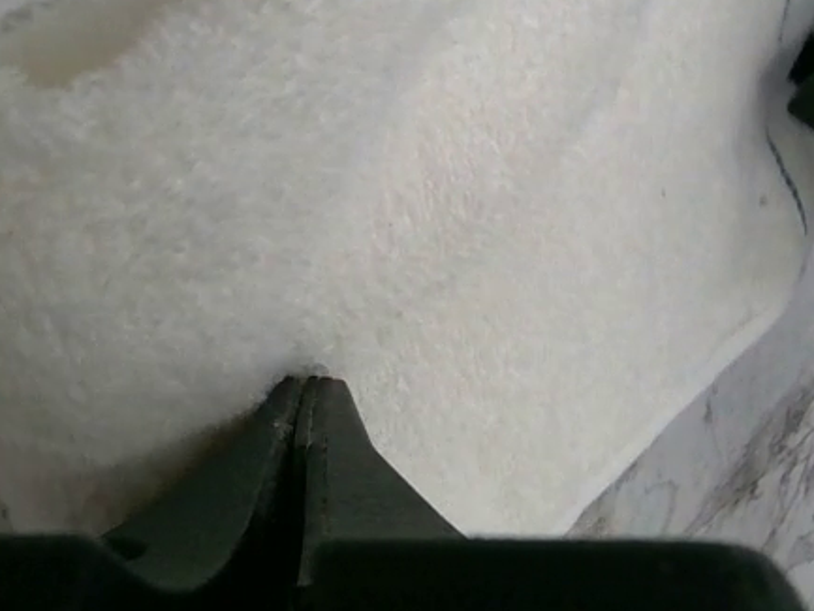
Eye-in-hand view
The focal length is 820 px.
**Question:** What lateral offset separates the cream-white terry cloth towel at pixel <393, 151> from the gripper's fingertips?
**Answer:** 0.7 inches right, approximately.

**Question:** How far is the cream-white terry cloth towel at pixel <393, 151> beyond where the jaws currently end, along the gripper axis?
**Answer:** 1.3 inches from the fingertips.

